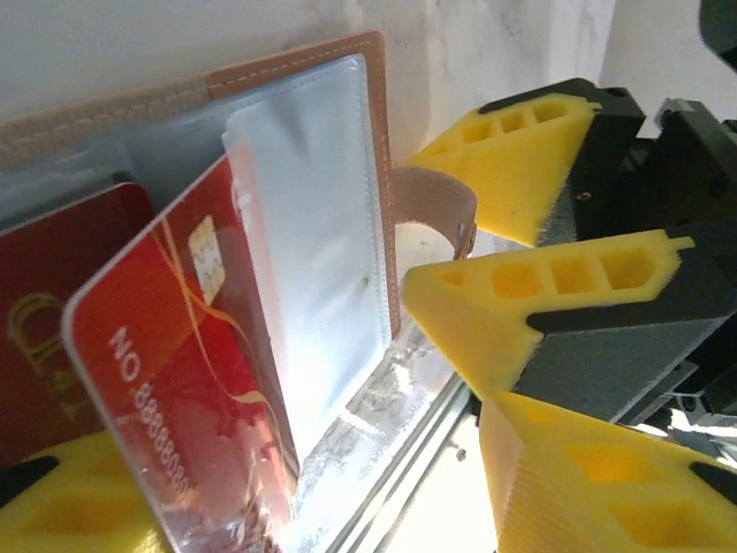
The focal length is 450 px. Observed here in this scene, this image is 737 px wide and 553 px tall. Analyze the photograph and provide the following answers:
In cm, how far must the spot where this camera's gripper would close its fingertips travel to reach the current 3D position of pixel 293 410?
4.7

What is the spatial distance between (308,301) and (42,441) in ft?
0.231

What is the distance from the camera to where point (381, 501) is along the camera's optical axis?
224 millimetres

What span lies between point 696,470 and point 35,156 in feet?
0.341

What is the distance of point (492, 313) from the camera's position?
10.2 centimetres

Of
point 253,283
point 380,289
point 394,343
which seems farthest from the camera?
point 394,343

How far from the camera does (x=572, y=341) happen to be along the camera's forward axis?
0.312 ft

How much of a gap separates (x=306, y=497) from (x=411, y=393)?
80mm

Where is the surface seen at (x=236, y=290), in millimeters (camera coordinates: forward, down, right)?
(81, 3, -23)

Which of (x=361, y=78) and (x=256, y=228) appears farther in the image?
(x=361, y=78)

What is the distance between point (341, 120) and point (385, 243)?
0.047m

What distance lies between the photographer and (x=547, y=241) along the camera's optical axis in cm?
17.7

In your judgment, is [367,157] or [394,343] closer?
[367,157]

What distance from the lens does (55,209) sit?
6.9 centimetres

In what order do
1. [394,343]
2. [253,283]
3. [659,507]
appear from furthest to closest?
1. [394,343]
2. [253,283]
3. [659,507]

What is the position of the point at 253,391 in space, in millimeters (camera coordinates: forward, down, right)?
(85, 22, -21)

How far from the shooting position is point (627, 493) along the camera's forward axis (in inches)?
2.26

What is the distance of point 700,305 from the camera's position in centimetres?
8.9

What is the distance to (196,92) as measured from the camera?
0.277ft

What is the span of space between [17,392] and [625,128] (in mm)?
165

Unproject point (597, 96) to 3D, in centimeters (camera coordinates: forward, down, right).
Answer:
(14.6, -5.8, 7.5)

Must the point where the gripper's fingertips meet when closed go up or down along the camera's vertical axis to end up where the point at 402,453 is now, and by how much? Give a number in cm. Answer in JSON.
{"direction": "down", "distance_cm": 6.2}

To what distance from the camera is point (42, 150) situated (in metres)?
0.066

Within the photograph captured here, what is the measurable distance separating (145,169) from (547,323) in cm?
8.5

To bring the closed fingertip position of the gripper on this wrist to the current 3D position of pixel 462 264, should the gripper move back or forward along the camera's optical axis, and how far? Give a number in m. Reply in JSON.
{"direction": "forward", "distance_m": 0.019}

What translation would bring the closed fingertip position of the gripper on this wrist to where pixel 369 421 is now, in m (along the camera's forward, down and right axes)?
(0.092, 0.031, 0.000)

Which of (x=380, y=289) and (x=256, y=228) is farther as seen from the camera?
(x=380, y=289)
